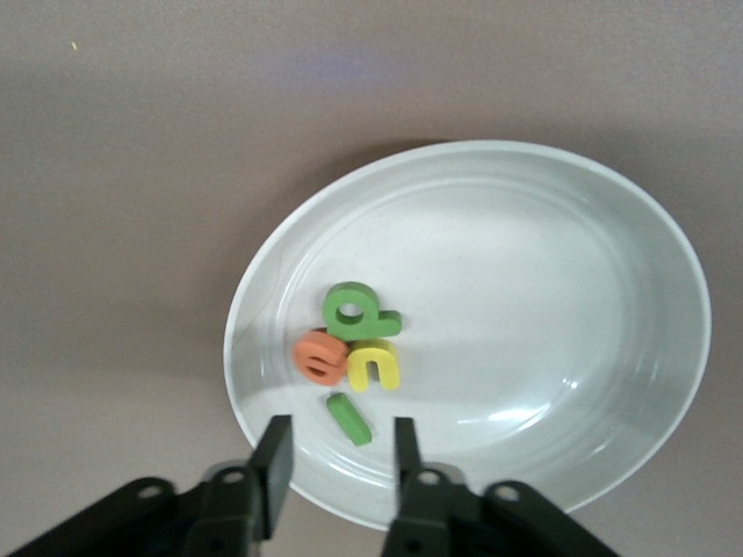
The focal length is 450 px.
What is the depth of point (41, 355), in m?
0.216
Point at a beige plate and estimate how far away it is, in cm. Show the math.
Position in the image: (604, 290)
Endpoints: (223, 355), (710, 307)
Apparent size = sqrt((710 - 223)^2 + (355 - 307)^2) = 489 px
True size: about 19.0 cm
Distance = focal length * true size / apparent size = 450 * 19.0 / 489 = 17.5 cm
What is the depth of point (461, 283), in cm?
19.2
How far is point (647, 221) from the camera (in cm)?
16.0
